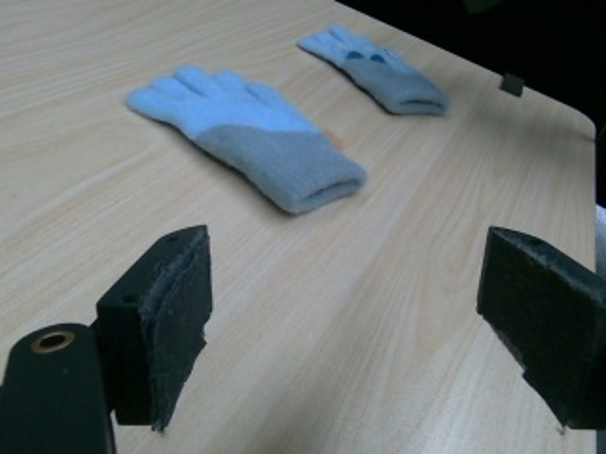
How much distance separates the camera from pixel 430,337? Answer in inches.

Maybe 6.5 in.

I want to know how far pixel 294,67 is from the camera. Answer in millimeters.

About 309 mm.

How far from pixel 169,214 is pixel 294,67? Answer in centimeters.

Best guess: 18.1 cm.

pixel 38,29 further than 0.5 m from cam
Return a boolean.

False

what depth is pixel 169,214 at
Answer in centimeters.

It's 17.9 cm away.

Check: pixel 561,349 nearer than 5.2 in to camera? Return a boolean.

True

